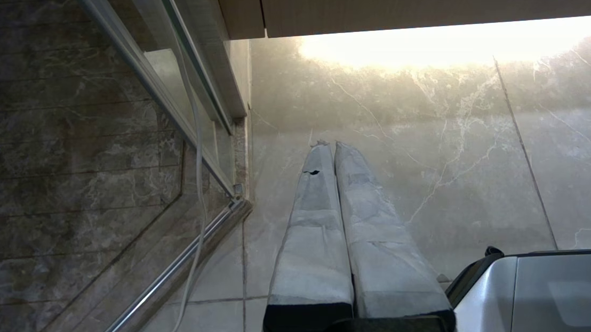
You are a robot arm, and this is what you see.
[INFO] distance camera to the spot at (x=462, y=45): 801 millimetres.
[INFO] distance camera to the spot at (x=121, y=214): 634 millimetres.
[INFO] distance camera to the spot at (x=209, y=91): 537 millimetres.
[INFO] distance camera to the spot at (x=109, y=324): 564 millimetres.
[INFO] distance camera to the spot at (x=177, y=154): 692 millimetres.
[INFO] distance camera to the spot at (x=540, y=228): 637 millimetres.
